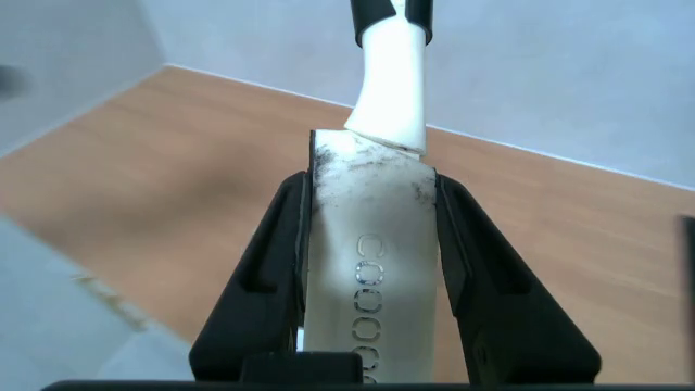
Hey, which is nearer the camera, the surface at x=213, y=240 or the surface at x=125, y=120?
A: the surface at x=125, y=120 B: the surface at x=213, y=240
B

Hey, which is nearer the camera, the surface at x=605, y=115 or the surface at x=301, y=70?
A: the surface at x=301, y=70 B: the surface at x=605, y=115
B

Hey, which is nearer the camera, the surface at x=651, y=101 or the surface at x=216, y=114?
A: the surface at x=651, y=101 B: the surface at x=216, y=114
A

What's the as-the-crow-flies distance from the surface at x=605, y=115 to the surface at x=213, y=240?
A: 1.065m B: 1.686m C: 0.425m D: 0.673m
D

What distance separates the surface at x=471, y=172 from the camera?
A: 1.322m B: 0.154m C: 0.316m D: 0.646m
D

Taking depth into account, what's the distance between the surface at x=651, y=101 and the surface at x=216, y=114?
A: 0.400m B: 0.851m
B

